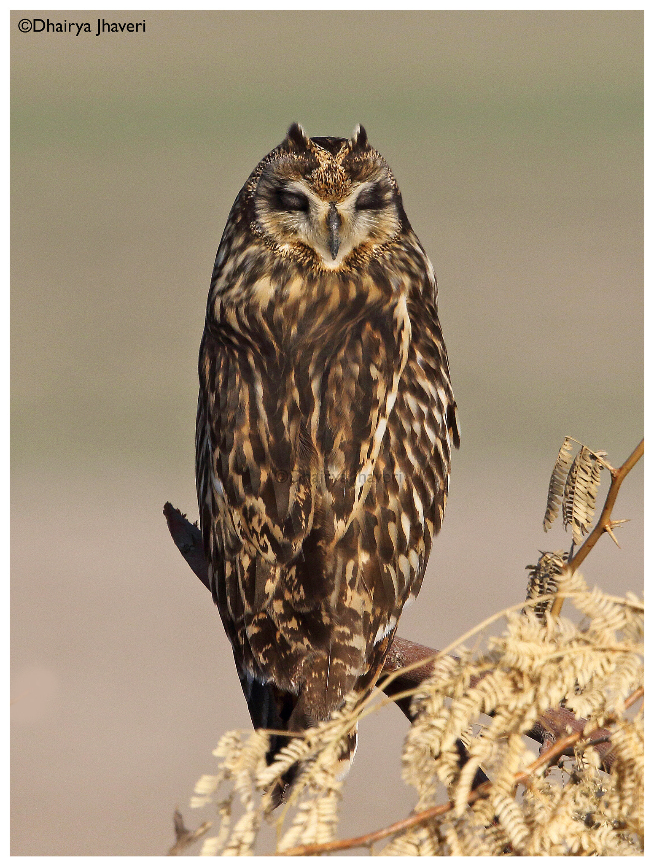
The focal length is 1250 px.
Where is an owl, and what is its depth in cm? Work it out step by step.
Position in the image: (317, 426)
Edges: (304, 728), (330, 141)
Apparent size = sqrt((330 - 304)**2 + (728 - 141)**2) = 588 px
Physical size ~ 32.0 cm
Depth = focal length * physical size / apparent size = 1250 * 32.0 / 588 = 68.0 cm
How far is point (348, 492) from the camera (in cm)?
65.4
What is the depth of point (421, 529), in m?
0.693
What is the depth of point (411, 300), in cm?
73.0
